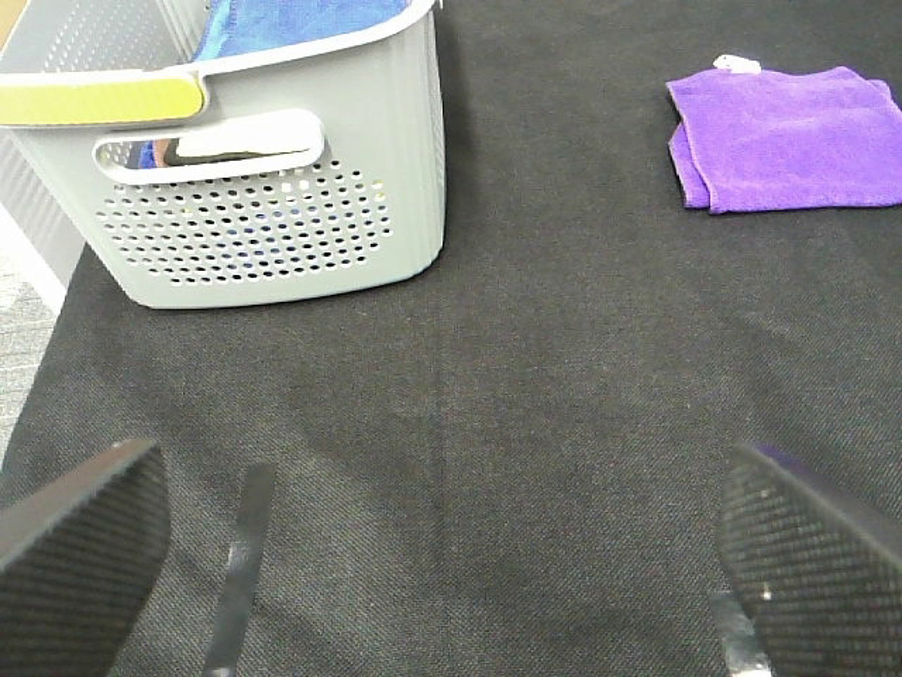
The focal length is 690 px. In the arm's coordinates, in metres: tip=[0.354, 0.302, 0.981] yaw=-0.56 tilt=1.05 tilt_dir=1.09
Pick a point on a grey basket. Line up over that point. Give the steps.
Grey basket: pixel (283, 212)
Spot straight below the gripper: below the image
Gap right in the image ~ -0.114 m
Gap up in the image ~ 0.254 m
Image right, in the arm's axes = (cos(yaw), sin(yaw)) = (cos(-0.56), sin(-0.56)) = (0.847, -0.531)
Image up, in the arm's axes = (-sin(yaw), cos(yaw)) = (0.531, 0.847)
Move = gap right * image right + gap up * image up = -0.114 * (0.847, -0.531) + 0.254 * (0.531, 0.847) = (0.038, 0.276) m
New position = tip + move = (0.354, 0.302) + (0.038, 0.276) = (0.392, 0.578) m
Length of the move = sqrt(0.038**2 + 0.276**2) = 0.279 m
Lined up to begin with (within 0.02 m)? 0.279 >= 0.02, so no
